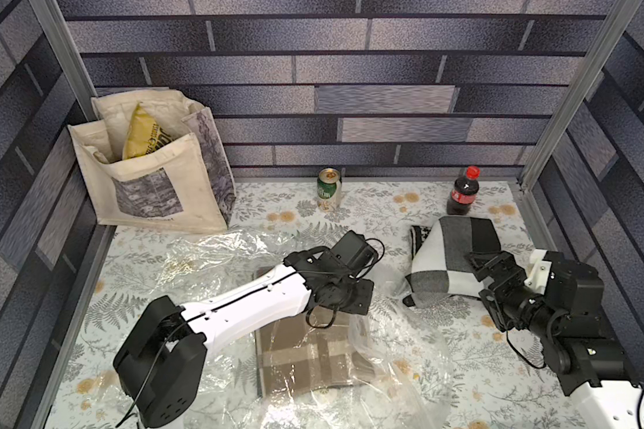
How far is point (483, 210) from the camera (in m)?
1.174
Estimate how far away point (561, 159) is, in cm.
111.5
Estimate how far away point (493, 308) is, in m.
0.699
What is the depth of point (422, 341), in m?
0.926
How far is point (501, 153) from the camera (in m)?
1.213
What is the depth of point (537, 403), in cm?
84.0
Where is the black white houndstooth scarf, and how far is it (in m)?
(417, 232), 1.053 m
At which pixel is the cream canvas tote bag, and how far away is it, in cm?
(159, 162), 90.1 cm
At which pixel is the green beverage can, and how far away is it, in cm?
(329, 185), 107.6 cm
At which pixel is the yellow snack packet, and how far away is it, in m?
(144, 136), 0.997 m
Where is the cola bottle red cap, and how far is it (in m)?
(466, 186), 1.068 m
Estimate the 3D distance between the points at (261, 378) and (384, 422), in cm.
25.6
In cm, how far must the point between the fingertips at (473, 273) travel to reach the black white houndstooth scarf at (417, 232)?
28.7
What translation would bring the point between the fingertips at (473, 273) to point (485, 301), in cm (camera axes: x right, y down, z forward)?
2.1, 5.2, -0.3
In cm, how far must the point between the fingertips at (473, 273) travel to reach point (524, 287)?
11.3
